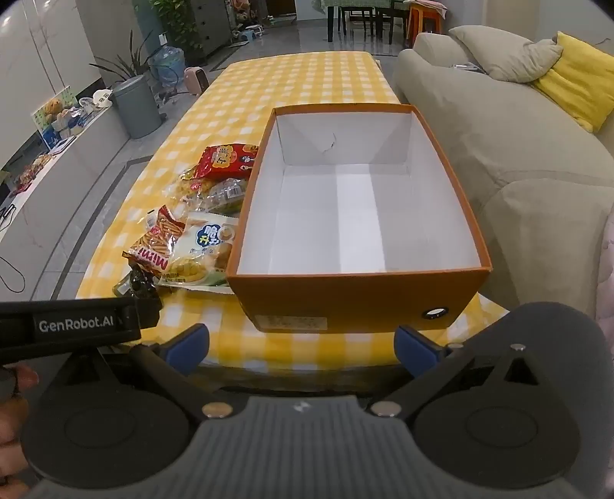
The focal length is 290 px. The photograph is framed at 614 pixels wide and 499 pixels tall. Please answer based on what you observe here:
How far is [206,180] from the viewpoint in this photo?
432 mm

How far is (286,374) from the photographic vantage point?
29.5 centimetres

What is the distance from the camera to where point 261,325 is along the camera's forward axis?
0.941 feet

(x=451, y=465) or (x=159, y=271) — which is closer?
(x=451, y=465)

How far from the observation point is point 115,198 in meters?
1.193

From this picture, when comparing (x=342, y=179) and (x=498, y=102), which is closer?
(x=342, y=179)

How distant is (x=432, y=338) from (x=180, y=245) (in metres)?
0.317

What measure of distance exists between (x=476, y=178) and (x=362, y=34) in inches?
144.45

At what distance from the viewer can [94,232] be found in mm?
1065

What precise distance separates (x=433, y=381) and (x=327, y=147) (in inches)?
16.37

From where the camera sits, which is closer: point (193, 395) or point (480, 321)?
point (193, 395)

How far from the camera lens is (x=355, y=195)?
0.410 metres

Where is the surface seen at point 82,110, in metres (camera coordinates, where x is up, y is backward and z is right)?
(0.928, -1.217, -1.390)

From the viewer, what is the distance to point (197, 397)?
0.198 feet

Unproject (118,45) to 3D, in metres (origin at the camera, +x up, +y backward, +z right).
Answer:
(1.673, -1.420, -1.462)

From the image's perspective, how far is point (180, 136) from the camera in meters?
0.608

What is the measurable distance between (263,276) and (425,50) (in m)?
1.261

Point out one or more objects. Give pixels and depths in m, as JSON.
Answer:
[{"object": "beige sofa", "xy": [498, 154], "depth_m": 0.498}, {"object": "box", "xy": [357, 295], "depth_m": 0.229}]
